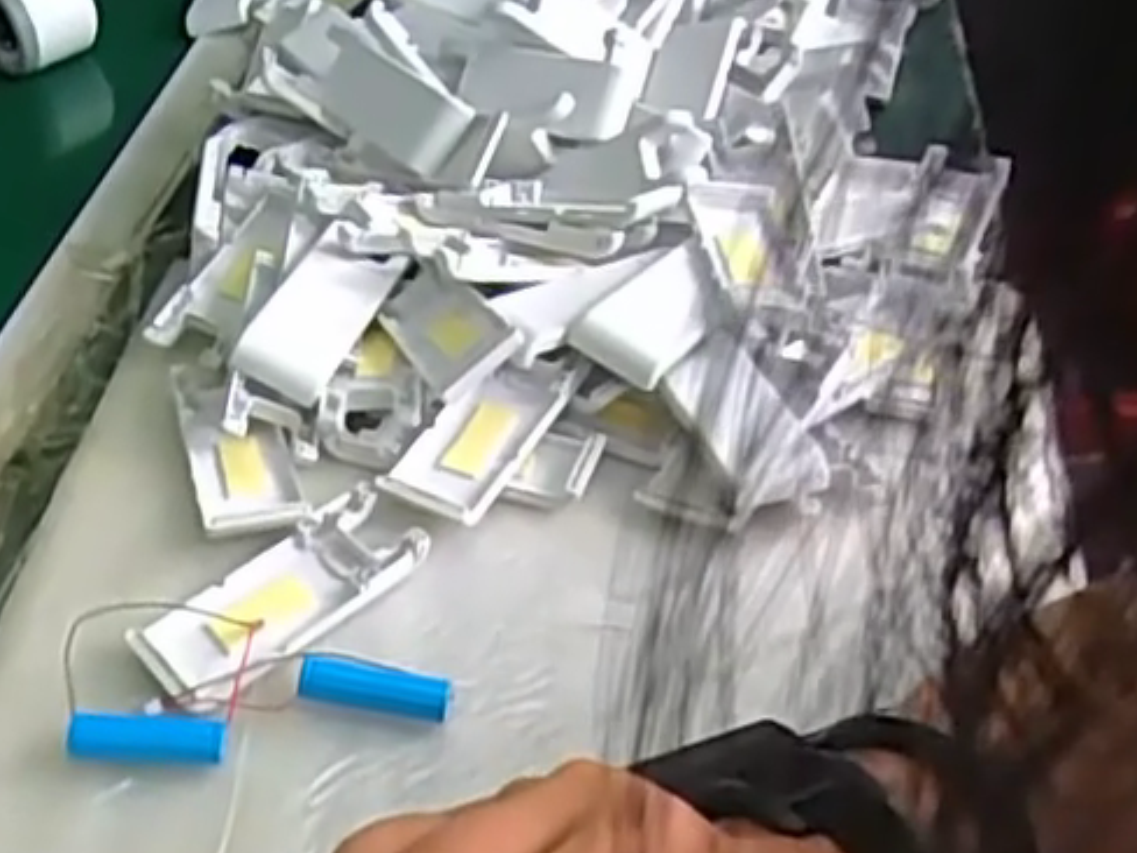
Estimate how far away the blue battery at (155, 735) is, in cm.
46.3
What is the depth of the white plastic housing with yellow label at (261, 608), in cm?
50.1
